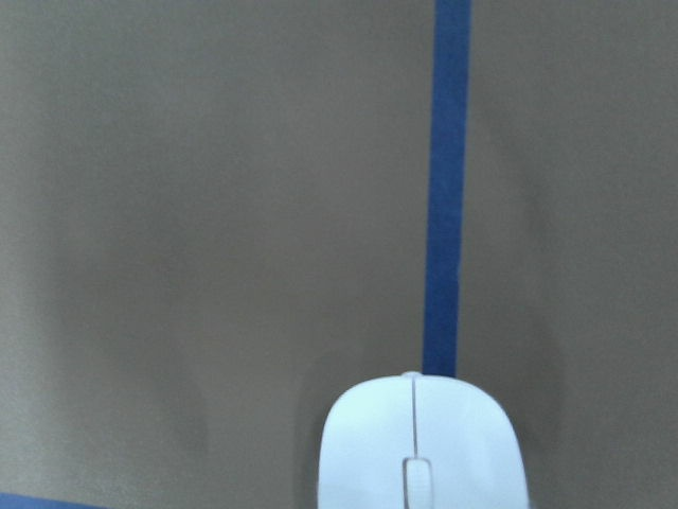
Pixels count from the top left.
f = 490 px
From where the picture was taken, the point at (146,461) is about 17.6 centimeters away.
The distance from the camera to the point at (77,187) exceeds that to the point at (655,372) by 2.9 centimeters.
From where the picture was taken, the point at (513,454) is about 12.9 centimeters away.
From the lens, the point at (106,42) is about 16.4 centimeters away.
